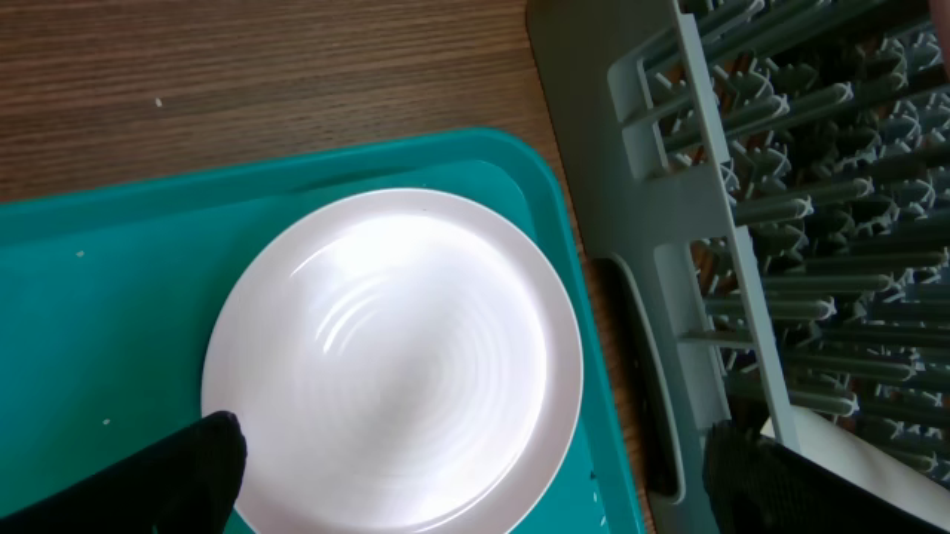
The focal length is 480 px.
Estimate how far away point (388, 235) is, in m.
0.247
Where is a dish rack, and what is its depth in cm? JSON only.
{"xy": [750, 111], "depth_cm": 24.4}
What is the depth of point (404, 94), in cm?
26.4
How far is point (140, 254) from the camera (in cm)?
21.2
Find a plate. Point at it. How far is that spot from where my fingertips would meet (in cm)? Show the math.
Where the fingertips would meet: at (471, 438), depth ~ 9.5 cm
Plate: at (394, 365), depth ~ 24.7 cm
Ahead = object depth - fingertip depth = 24.7 - 9.5 = 15.2 cm
Right of the fingertips ~ -4.1 cm
Down from the fingertips ~ 1.6 cm
Total distance = sqrt(ahead**2 + right**2 + down**2) = sqrt(15.2**2 + (-4.1)**2 + 1.6**2) = 15.8 cm
